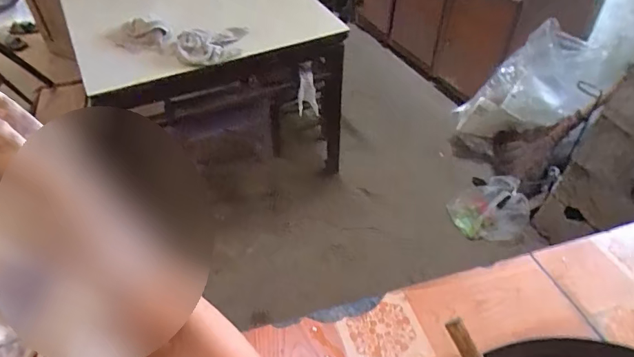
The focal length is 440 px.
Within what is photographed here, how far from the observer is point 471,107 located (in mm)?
1768

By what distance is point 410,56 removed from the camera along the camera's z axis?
2.426 meters

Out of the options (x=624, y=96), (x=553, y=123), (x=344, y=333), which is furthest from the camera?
(x=553, y=123)

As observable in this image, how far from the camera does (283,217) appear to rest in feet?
5.868

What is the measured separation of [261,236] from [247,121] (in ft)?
1.388

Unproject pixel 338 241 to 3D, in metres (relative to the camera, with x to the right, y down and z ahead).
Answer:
(0.082, 0.247, 1.723)

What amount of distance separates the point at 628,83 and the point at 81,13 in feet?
5.035

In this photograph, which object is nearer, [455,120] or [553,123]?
[553,123]

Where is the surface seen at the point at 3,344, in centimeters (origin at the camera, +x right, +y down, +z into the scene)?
(-15.3, 8.1, 21.4)

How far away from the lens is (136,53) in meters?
1.226

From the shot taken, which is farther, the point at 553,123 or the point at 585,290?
the point at 553,123

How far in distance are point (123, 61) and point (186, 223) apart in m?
0.544

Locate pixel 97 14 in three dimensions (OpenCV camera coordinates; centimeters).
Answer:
(-63.3, -47.4, 126.8)

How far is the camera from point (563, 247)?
75.7cm

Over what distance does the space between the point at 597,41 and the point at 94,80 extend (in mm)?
1856

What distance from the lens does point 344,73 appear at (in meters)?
2.026

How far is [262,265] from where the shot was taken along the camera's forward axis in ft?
4.862

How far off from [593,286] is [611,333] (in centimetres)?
7.8

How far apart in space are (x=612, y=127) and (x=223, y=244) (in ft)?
4.059

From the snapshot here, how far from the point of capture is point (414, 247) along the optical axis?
5.268ft

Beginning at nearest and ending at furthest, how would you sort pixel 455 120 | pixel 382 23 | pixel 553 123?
pixel 553 123 → pixel 455 120 → pixel 382 23

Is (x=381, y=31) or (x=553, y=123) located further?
(x=381, y=31)

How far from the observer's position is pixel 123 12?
1.274 meters
